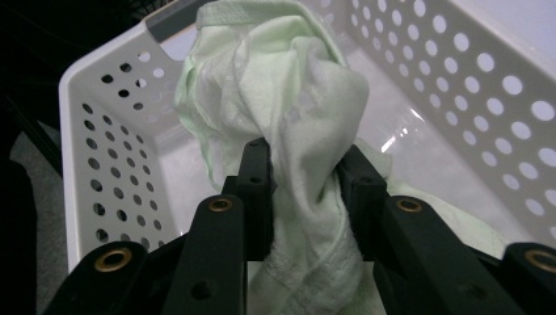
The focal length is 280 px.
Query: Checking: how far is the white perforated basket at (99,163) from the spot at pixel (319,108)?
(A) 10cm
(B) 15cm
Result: B
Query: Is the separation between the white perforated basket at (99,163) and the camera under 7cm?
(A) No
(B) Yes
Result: A
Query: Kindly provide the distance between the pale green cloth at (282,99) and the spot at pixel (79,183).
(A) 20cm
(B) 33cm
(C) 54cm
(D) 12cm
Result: D
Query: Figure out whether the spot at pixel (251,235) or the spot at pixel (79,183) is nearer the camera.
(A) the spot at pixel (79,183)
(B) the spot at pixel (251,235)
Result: B
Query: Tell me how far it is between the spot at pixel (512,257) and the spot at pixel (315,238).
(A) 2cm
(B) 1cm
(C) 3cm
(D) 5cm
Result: D
